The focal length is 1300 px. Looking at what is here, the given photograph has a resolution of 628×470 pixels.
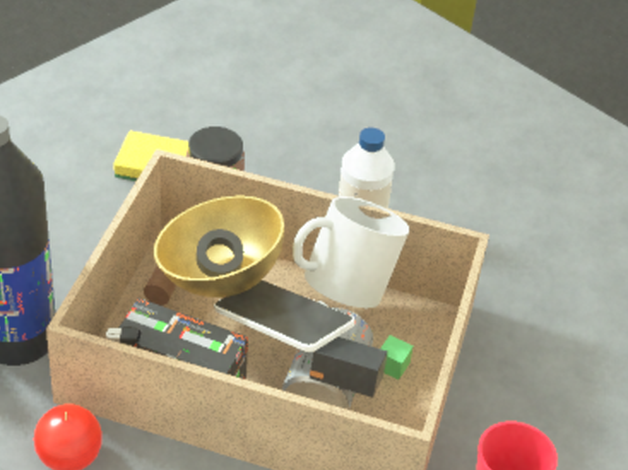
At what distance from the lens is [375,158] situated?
153.6 centimetres

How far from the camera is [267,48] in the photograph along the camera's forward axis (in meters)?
1.882

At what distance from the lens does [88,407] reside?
54.61 inches

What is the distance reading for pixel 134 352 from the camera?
1303mm

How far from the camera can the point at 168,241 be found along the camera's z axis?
1.454 m

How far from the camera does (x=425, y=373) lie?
1.466m

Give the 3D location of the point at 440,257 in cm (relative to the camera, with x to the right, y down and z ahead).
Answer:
(14.5, 2.5, 149.6)

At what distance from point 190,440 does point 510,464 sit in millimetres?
330

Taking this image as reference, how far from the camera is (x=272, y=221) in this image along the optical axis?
1449mm

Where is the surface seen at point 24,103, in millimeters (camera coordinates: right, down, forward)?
(-395, -180, 1753)

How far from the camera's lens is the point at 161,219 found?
5.220ft

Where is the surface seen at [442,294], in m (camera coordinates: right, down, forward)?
(0.150, 0.070, 1.536)

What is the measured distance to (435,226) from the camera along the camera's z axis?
4.813 ft
